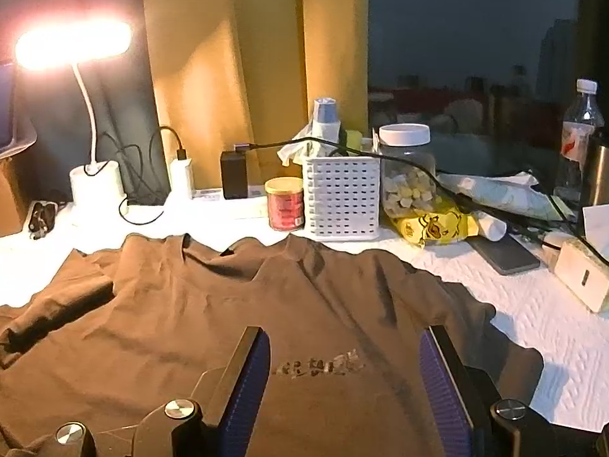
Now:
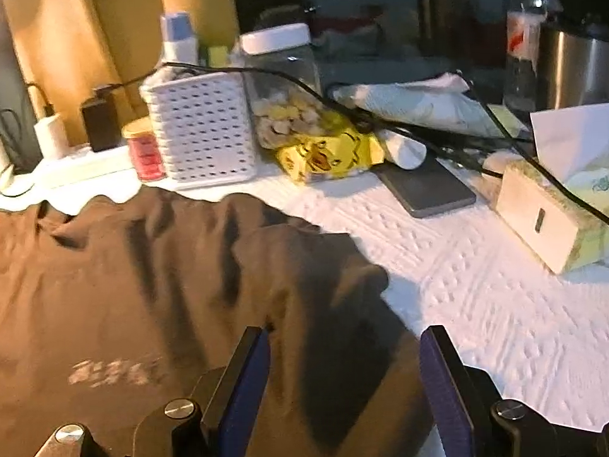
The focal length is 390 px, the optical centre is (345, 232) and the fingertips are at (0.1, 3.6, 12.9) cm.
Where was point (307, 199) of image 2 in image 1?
[424, 257]
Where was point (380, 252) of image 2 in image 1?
[483, 296]
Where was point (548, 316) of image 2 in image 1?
[591, 338]
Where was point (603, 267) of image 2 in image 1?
out of view
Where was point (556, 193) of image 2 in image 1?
[596, 260]
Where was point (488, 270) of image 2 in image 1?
[552, 310]
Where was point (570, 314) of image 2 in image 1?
[604, 337]
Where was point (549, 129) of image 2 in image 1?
[594, 219]
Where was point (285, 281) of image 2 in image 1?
[442, 311]
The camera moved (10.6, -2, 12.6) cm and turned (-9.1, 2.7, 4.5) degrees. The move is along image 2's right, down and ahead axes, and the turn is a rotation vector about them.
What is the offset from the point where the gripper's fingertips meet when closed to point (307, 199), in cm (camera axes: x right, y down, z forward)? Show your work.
Match in image 1: (424, 257)
Lens distortion: small
With the camera's turn undone = (424, 257) rotated by (9.1, -2.7, -4.5) degrees = (405, 189)
Disparity in x = 405 − 307 = 98 px
Pixels from centre = 405 − 345 = 60 px
Depth = (focal length × move right − pixels from centre × move ahead) ÷ disparity = (390 × 10.6 − 60 × 12.6) ÷ 98 = (4134 − 756) ÷ 98 = 3378 ÷ 98 = 34.5 cm
Right of the camera = (x − centre x) × depth ÷ focal length = (307 − 345) × 34.5 ÷ 390 = -3.4 cm
Down from the camera = (y − centre y) × depth ÷ focal length = (199 − 232) × 34.5 ÷ 390 = -2.9 cm
Offset = (right, down, depth) − fingertips = (-3.4, -2.9, 34.5) − (0.1, 3.6, 12.9) = (-3.5, -6.5, 21.6) cm
Between the fingers? no
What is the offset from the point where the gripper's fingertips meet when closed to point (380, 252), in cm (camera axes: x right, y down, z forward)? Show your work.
Match in image 1: (483, 296)
Lens distortion: too large to triangulate
Depth by eye ≈ 28.3 cm
Right of the camera = (x − centre x) × depth ÷ focal length = (380 − 345) × 28.3 ÷ 390 = 2.5 cm
Down from the camera = (y − centre y) × depth ÷ focal length = (252 − 232) × 28.3 ÷ 390 = 1.5 cm
Offset = (right, down, depth) − fingertips = (2.5, 1.5, 28.3) − (0.1, 3.6, 12.9) = (2.4, -2.1, 15.4) cm
Between the fingers? no
